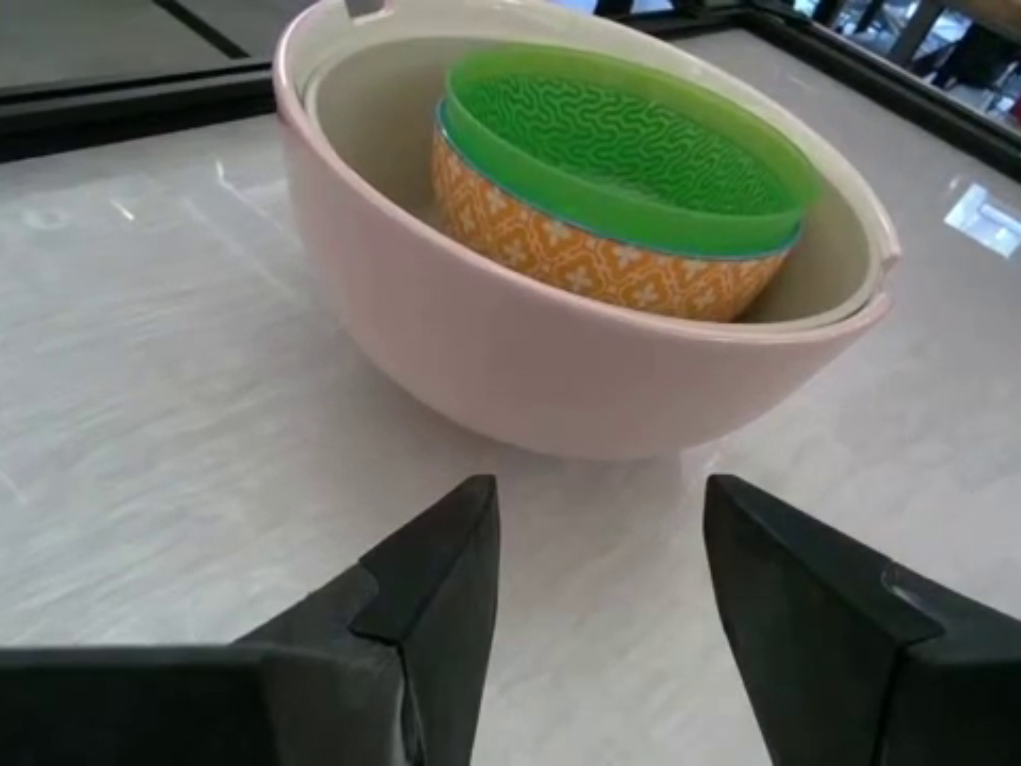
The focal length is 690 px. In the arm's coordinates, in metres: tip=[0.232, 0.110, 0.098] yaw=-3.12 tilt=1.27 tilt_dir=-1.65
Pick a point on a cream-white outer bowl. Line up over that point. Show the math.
Cream-white outer bowl: at (554, 362)
Where the gripper would land: below the picture
Gap right in the picture ≈ -0.004 m
Gap up in the picture ≈ 0.054 m
Picture right, in the arm's axes = (cos(yaw), sin(yaw)) = (cos(-3.12), sin(-3.12)) = (-1.000, -0.022)
Picture up, in the arm's axes = (-sin(yaw), cos(yaw)) = (0.022, -1.000)
Move = gap right * picture right + gap up * picture up = -0.004 * (-1.000, -0.022) + 0.054 * (0.022, -1.000) = (0.005, -0.054) m
Target = tip + move = (0.232, 0.110) + (0.005, -0.054) = (0.237, 0.056) m
Length of the move = sqrt(0.005^2 + (-0.054)^2) = 0.054 m
Lined up before the move (within 0.02 m)? 0.054 >= 0.02, so no
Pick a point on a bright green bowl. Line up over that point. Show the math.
Bright green bowl: at (617, 128)
Where the gripper would land: below the picture
Gap right in the picture ≈ 0.019 m
Gap up in the picture ≈ 0.197 m
Picture right, in the arm's axes = (cos(yaw), sin(yaw)) = (cos(-3.12), sin(-3.12)) = (-1.000, -0.022)
Picture up, in the arm's axes = (-sin(yaw), cos(yaw)) = (0.022, -1.000)
Move = gap right * picture right + gap up * picture up = 0.019 * (-1.000, -0.022) + 0.197 * (0.022, -1.000) = (-0.015, -0.197) m
Target = tip + move = (0.232, 0.110) + (-0.015, -0.197) = (0.217, -0.087) m
Length of the move = sqrt((-0.015)^2 + (-0.197)^2) = 0.198 m
Lined up before the move (within 0.02 m)? 0.198 >= 0.02, so no
